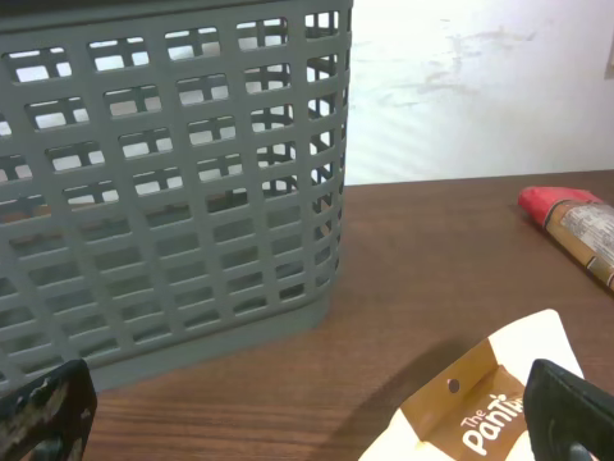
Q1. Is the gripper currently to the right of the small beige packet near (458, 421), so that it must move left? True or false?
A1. False.

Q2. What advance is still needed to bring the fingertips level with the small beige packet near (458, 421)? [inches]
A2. 3.4

